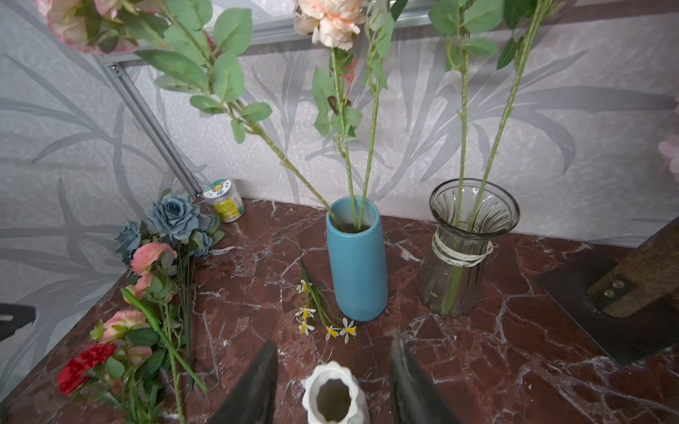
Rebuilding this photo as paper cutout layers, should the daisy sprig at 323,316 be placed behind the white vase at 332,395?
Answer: Yes.
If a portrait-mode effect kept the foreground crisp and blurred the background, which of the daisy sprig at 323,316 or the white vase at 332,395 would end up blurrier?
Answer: The daisy sprig.
